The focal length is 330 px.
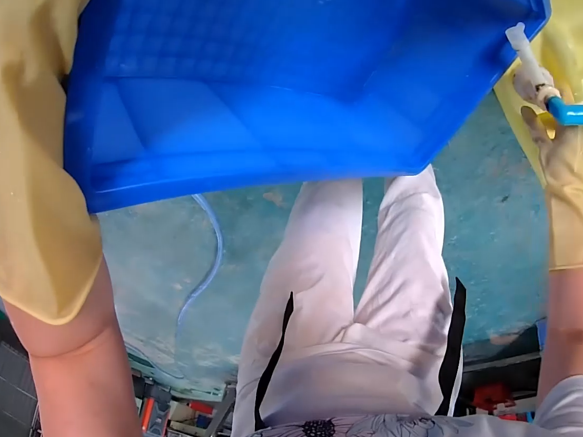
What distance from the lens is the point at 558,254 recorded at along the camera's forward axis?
0.984ft

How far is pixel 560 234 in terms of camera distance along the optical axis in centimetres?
30.6

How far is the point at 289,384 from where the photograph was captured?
1.160 feet

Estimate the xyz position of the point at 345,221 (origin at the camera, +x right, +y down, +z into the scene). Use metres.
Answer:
(0.104, 0.006, 0.619)

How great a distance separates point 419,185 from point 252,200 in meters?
0.716

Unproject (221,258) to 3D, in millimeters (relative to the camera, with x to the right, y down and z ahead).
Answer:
(-337, 186, 1521)

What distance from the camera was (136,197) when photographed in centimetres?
18.6

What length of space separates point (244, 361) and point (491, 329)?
170.7cm

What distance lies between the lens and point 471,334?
64.95 inches

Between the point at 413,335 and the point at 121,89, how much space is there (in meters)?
0.473

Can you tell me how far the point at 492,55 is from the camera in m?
0.357

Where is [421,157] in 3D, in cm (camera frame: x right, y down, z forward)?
(18.8, -9.5, 44.8)

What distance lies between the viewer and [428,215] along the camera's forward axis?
533mm

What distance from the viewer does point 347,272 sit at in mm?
574

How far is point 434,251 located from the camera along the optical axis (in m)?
0.497
